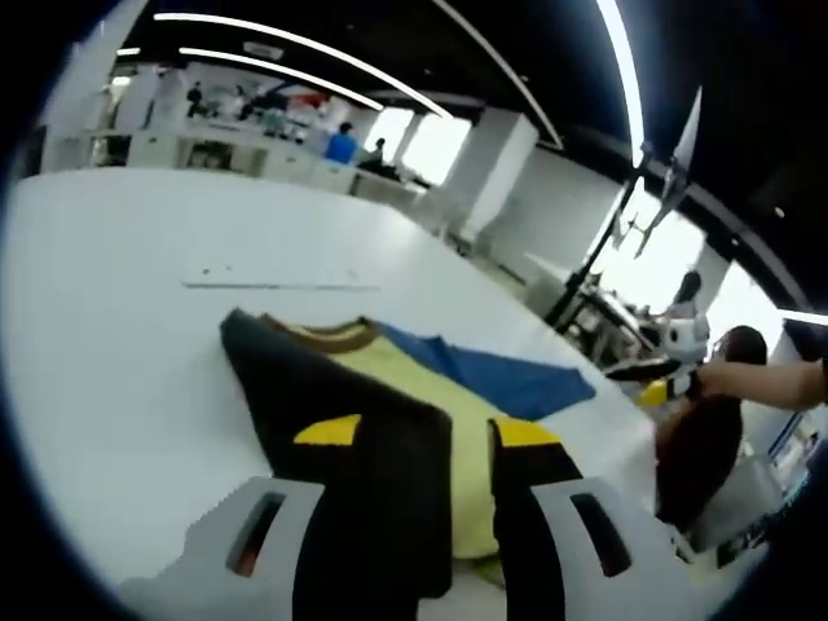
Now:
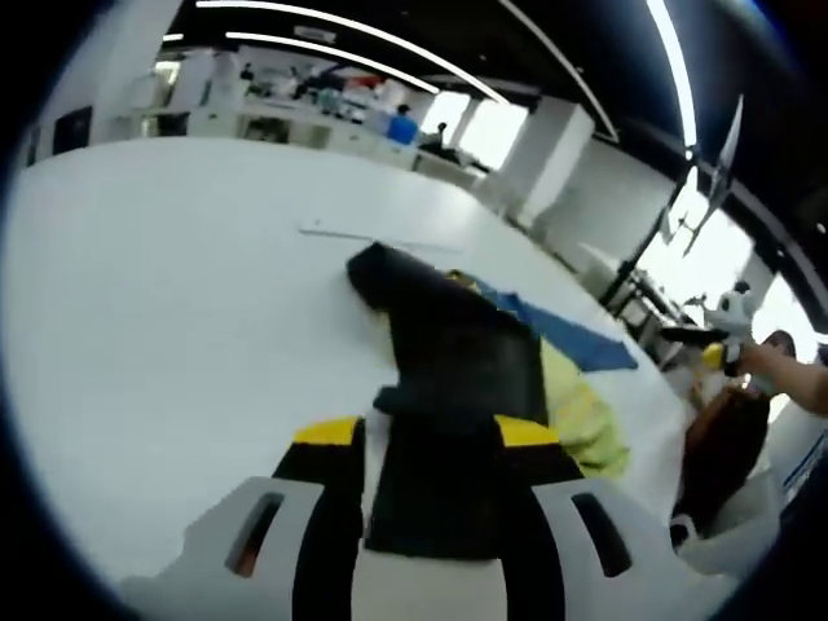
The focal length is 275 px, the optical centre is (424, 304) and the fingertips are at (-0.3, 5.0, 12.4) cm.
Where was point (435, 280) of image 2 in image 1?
[303, 358]
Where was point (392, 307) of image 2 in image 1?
[253, 393]
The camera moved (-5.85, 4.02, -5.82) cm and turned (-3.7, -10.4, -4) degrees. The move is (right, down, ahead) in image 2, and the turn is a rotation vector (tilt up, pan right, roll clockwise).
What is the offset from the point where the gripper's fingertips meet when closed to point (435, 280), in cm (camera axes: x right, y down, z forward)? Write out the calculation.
Match in image 1: (303, 358)
Lens distortion: too large to triangulate
Depth by eye: about 22.4 cm
Right of the camera = (x - centre x) * depth / focal length = (435 - 424) * 22.4 / 275 = 0.9 cm
Down from the camera = (y - centre y) * depth / focal length = (280 - 304) * 22.4 / 275 = -2.0 cm
Offset = (right, down, depth) - fingertips = (0.9, -2.0, 22.4) - (-0.3, 5.0, 12.4) = (1.2, -7.0, 10.0) cm
Between the fingers? no
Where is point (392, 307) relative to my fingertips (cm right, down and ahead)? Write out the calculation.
Match in image 1: (253, 393)
Lens distortion: too large to triangulate
Depth by eye: about 23.3 cm
Right of the camera = (x - centre x) * depth / focal length = (392 - 424) * 23.3 / 275 = -2.7 cm
Down from the camera = (y - centre y) * depth / focal length = (307 - 304) * 23.3 / 275 = 0.3 cm
Offset = (right, down, depth) - fingertips = (-2.7, 0.3, 23.3) - (-0.3, 5.0, 12.4) = (-2.4, -4.7, 10.9) cm
Between the fingers? no
